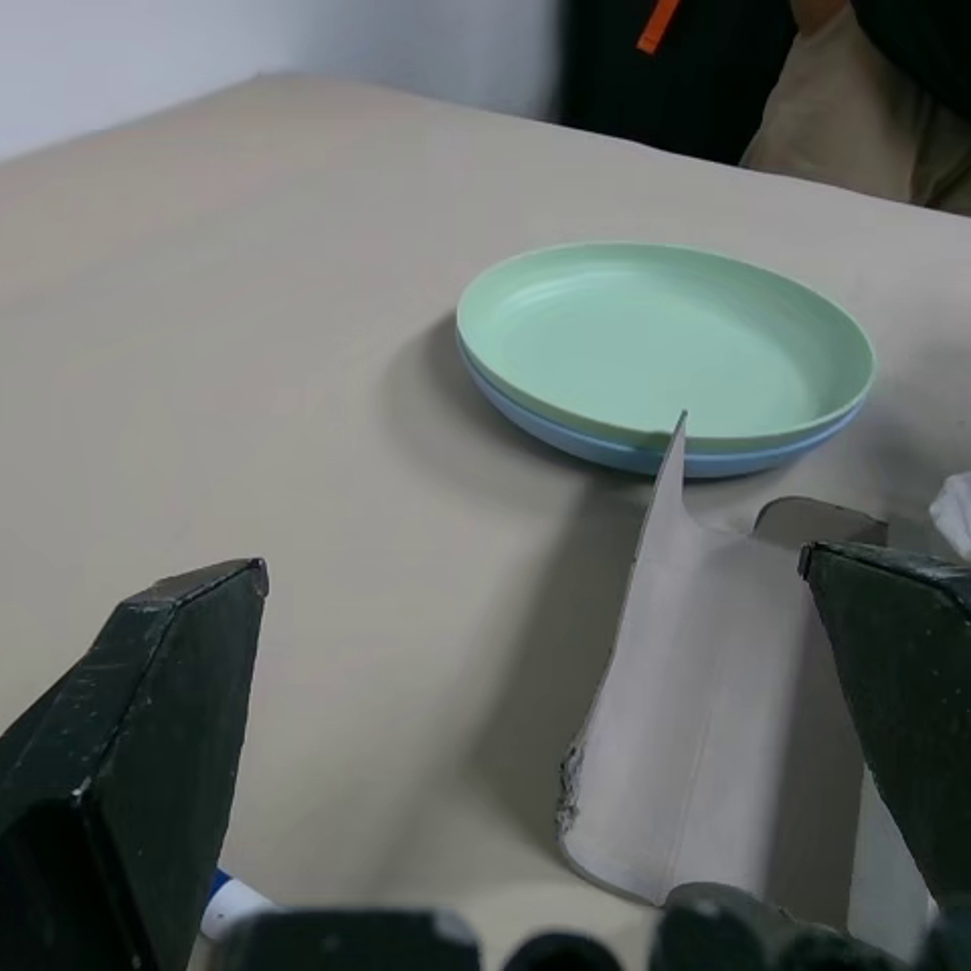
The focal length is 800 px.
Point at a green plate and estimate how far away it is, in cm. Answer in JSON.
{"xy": [609, 338], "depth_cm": 39.6}
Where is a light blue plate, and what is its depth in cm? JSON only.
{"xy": [609, 454], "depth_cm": 31.3}
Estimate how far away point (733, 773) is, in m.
0.221
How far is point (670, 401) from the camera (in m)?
0.357
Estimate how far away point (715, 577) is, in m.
0.272
